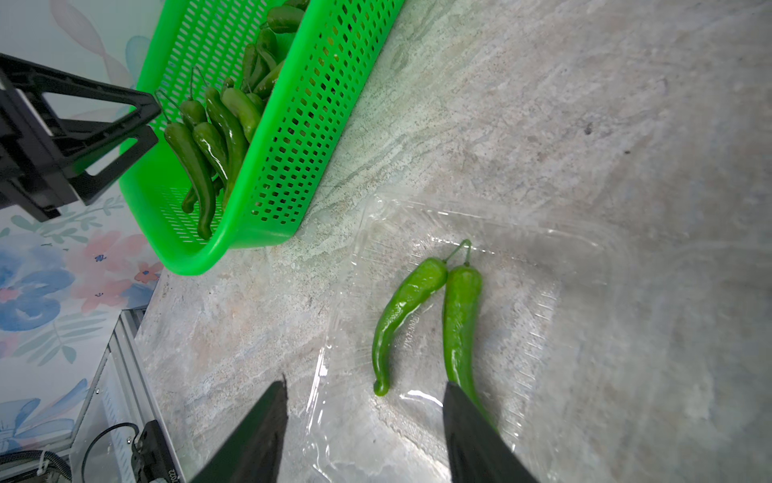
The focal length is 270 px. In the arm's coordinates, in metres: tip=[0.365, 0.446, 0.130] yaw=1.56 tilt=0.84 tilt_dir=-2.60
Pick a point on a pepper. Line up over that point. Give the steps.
Pepper: pixel (424, 280)
Going straight down, the gripper lands at: (442, 358)
Gap right in the picture: about -0.008 m
Gap up in the picture: about 0.046 m
Picture right, in the arm's axes = (cos(yaw), sin(yaw)) = (cos(1.56), sin(1.56)) = (0.011, 1.000)
Picture up, in the arm's axes = (-sin(yaw), cos(yaw)) = (-1.000, 0.011)
Move = gap right * picture right + gap up * picture up = -0.008 * (0.011, 1.000) + 0.046 * (-1.000, 0.011) = (-0.046, -0.007) m
Goal = tip + move = (0.365, 0.446) + (-0.046, -0.007) = (0.319, 0.439) m
Distance to move = sqrt((-0.046)^2 + (-0.007)^2) = 0.047 m
Lined up to begin with (within 0.02 m)? 0.047 >= 0.02, so no
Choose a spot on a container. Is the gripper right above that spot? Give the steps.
Container: pixel (623, 366)
Going straight down, the gripper lands at: (442, 358)
Gap right in the picture: about 0.091 m
Gap up in the picture: about 0.002 m
Picture right, in the arm's axes = (cos(yaw), sin(yaw)) = (cos(1.56), sin(1.56)) = (0.011, 1.000)
Picture up, in the arm's axes = (-sin(yaw), cos(yaw)) = (-1.000, 0.011)
Move = gap right * picture right + gap up * picture up = 0.091 * (0.011, 1.000) + 0.002 * (-1.000, 0.011) = (-0.001, 0.091) m
Goal = tip + move = (0.365, 0.446) + (-0.001, 0.091) = (0.364, 0.537) m
Distance to move = sqrt((-0.001)^2 + 0.091^2) = 0.091 m
Lined up (within 0.02 m)? 0.091 >= 0.02, so no
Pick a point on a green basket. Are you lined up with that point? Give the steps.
Green basket: pixel (205, 31)
Going straight down, the gripper lands at: (442, 358)
Gap right in the picture: about -0.246 m
Gap up in the picture: about 0.321 m
Picture right, in the arm's axes = (cos(yaw), sin(yaw)) = (cos(1.56), sin(1.56)) = (0.011, 1.000)
Picture up, in the arm's axes = (-sin(yaw), cos(yaw)) = (-1.000, 0.011)
Move = gap right * picture right + gap up * picture up = -0.246 * (0.011, 1.000) + 0.321 * (-1.000, 0.011) = (-0.324, -0.242) m
Goal = tip + move = (0.365, 0.446) + (-0.324, -0.242) = (0.041, 0.204) m
Distance to move = sqrt((-0.324)^2 + (-0.242)^2) = 0.404 m
Lined up (within 0.02 m)? 0.404 >= 0.02, so no
